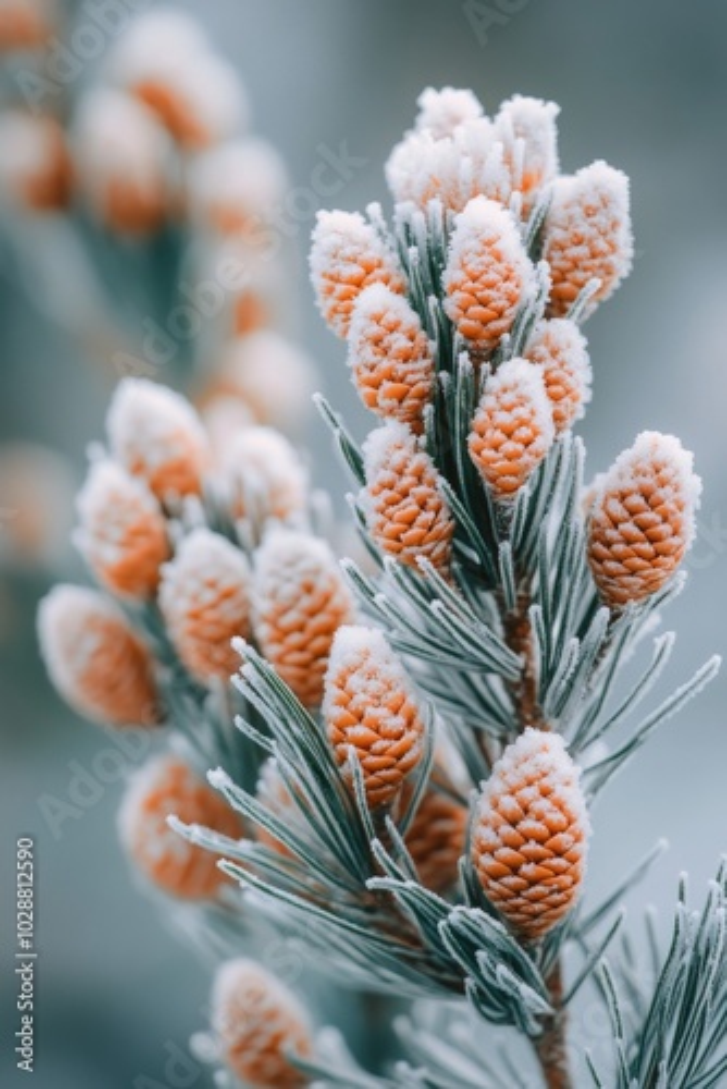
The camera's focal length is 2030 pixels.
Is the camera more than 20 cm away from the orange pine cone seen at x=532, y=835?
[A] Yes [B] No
A

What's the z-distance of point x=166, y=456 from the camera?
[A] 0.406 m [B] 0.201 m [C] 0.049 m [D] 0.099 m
A

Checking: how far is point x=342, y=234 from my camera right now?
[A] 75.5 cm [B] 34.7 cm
B

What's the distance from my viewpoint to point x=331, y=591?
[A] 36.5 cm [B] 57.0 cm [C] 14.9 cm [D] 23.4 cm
A

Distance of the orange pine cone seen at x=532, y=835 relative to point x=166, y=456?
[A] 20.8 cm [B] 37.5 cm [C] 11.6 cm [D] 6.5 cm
C

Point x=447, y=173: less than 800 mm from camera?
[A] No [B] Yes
B

